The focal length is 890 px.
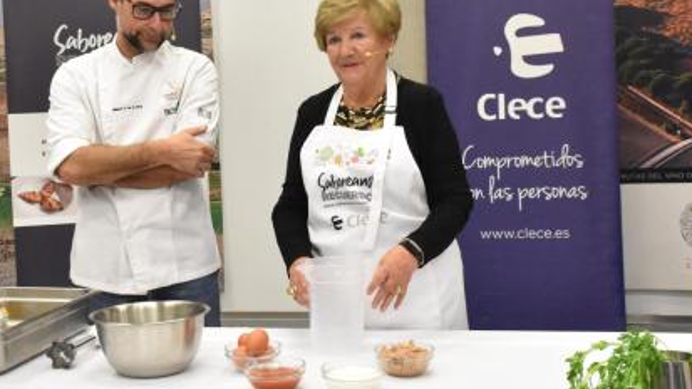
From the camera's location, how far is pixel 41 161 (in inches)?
160

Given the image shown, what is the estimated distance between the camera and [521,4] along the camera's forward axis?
12.3ft

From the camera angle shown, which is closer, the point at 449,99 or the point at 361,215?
the point at 361,215

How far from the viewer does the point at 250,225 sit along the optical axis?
16.2ft

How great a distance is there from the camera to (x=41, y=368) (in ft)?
6.24

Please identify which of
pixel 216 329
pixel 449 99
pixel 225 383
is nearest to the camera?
pixel 225 383

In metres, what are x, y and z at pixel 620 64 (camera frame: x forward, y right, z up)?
(4.41, 1.33, 0.63)

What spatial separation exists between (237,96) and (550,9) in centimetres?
185

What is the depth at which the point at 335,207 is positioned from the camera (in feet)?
7.81

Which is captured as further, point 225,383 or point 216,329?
point 216,329

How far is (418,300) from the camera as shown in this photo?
2352 millimetres

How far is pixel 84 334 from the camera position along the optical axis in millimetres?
2051

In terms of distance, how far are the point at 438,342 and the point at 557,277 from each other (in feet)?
6.01

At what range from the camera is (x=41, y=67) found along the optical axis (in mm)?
4003

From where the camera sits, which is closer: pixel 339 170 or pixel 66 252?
pixel 339 170

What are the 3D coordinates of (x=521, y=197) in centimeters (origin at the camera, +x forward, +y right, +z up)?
(378, 73, -1)

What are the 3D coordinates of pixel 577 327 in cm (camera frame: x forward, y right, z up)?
(376, 94, -54)

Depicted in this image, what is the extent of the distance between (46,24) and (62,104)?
1.45 meters

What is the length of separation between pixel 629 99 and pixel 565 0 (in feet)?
2.97

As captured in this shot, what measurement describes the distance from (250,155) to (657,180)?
2.09 meters

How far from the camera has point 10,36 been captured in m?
3.97

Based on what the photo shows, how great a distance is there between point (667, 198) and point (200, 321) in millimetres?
3210

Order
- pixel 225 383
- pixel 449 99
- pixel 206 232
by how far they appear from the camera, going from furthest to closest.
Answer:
1. pixel 449 99
2. pixel 206 232
3. pixel 225 383
